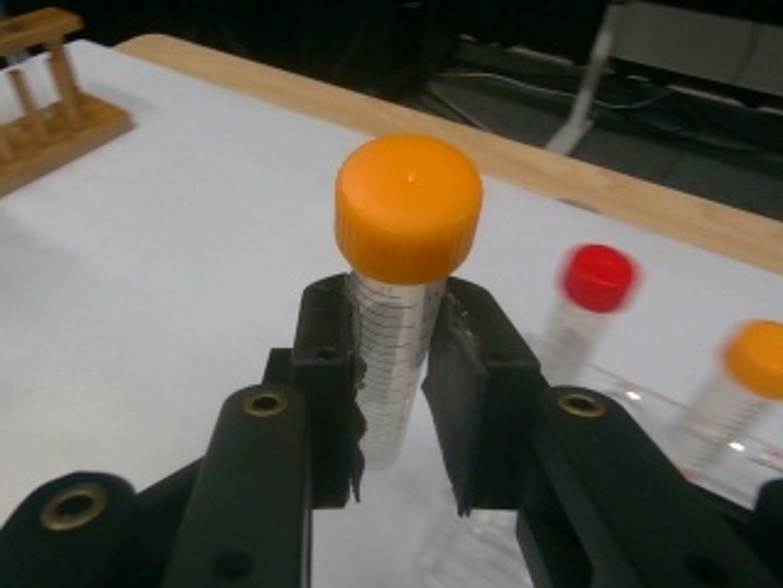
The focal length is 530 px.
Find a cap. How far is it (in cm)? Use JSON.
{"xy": [600, 268], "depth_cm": 15.4}
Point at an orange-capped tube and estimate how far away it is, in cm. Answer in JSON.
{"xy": [409, 189], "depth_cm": 5.9}
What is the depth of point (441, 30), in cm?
169.3
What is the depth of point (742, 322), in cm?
30.8
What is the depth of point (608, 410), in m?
0.07
